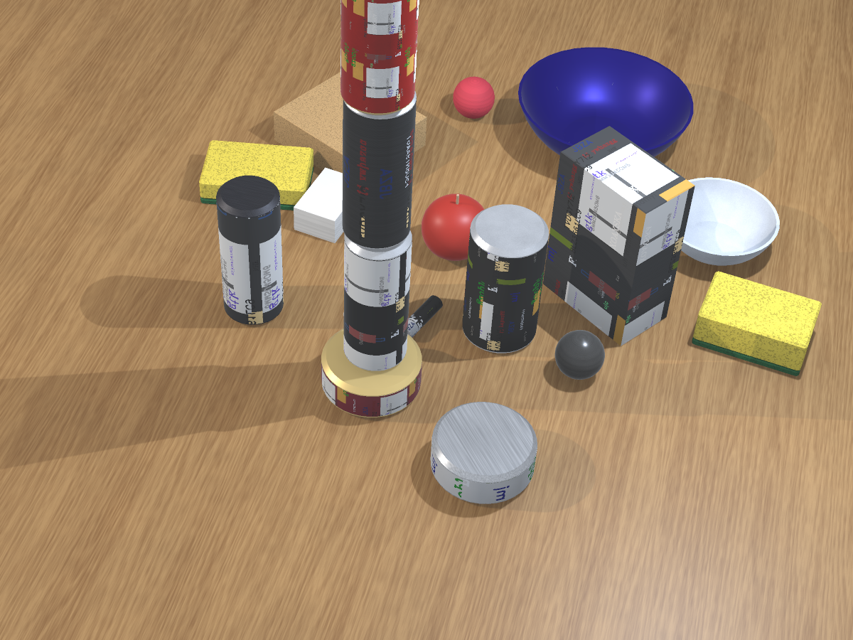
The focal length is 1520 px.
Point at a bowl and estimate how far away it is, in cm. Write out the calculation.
Location: (604, 98)
Edges: (519, 99), (692, 103)
Size in the image = sqrt((692 - 519)^2 + (103 - 99)^2) = 173 px
Actual size: about 17.3 cm
Depth = focal length * actual size / size in the image = 1520 * 17.3 / 173 = 152.0 cm
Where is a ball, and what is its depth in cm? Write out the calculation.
Location: (579, 354)
Edges: (555, 354), (604, 354)
Size in the image = 604 - 555 = 49 px
Actual size: about 4.2 cm
Depth = focal length * actual size / size in the image = 1520 * 4.2 / 49 = 130.3 cm
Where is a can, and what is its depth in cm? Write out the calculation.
Location: (369, 385)
Edges: (321, 370), (420, 378)
Size in the image = sqrt((420 - 321)^2 + (378 - 370)^2) = 99 px
Actual size: about 8.3 cm
Depth = focal length * actual size / size in the image = 1520 * 8.3 / 99 = 127.4 cm
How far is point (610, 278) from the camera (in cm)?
131.7
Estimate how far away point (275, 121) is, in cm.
151.5
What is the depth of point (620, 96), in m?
1.583
